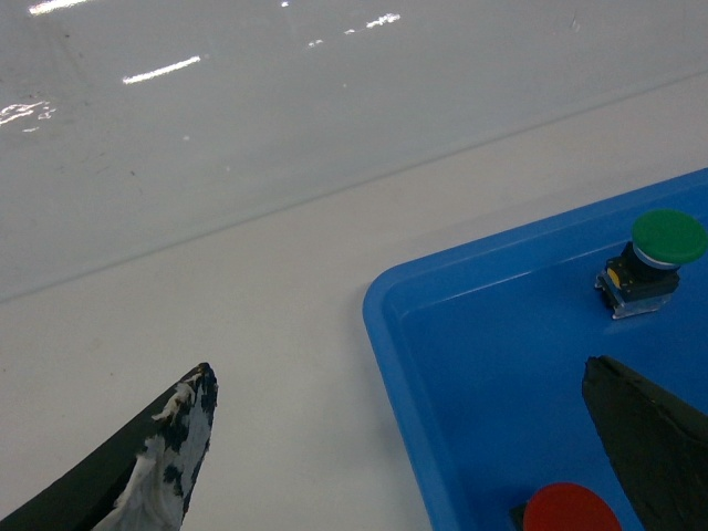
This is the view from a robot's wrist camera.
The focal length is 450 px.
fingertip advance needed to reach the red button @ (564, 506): 36 millimeters
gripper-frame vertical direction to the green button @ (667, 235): Down
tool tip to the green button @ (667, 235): 228 millimeters
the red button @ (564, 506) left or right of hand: Right
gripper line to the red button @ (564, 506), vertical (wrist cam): Down by 107 millimeters
